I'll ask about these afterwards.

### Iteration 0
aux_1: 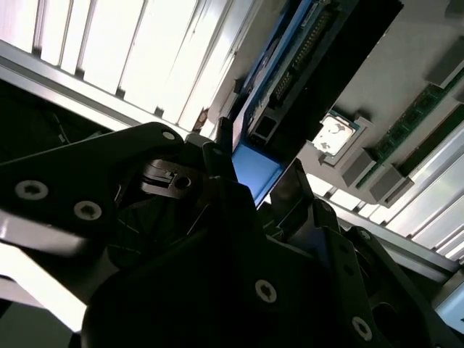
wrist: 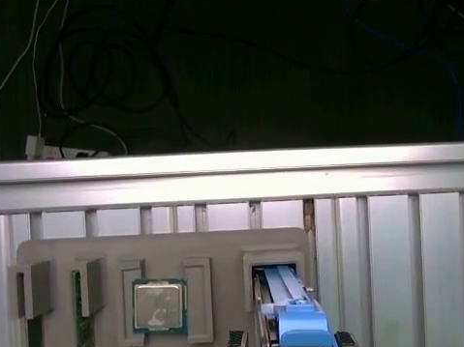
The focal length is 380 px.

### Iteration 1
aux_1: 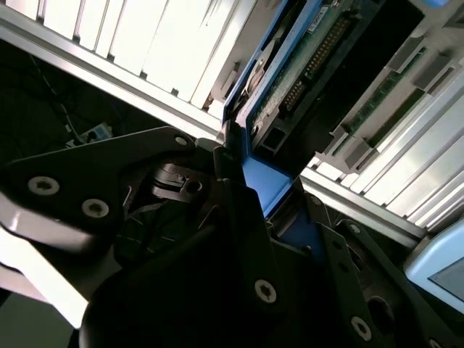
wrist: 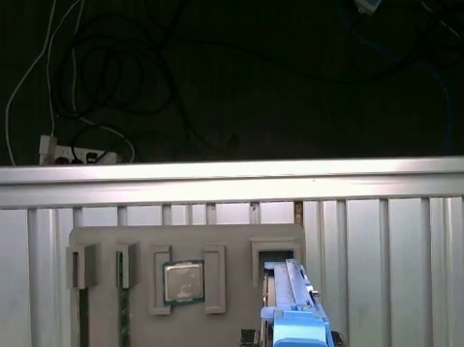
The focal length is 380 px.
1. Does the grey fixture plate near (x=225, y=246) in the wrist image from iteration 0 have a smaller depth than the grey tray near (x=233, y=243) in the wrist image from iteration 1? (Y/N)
Y
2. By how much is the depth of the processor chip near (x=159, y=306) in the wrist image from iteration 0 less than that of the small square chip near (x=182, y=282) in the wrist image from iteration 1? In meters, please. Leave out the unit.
0.068
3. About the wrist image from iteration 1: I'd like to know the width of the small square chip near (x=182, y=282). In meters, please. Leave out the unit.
0.035
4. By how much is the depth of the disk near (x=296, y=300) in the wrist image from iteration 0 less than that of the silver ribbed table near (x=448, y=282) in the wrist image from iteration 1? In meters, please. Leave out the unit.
0.195
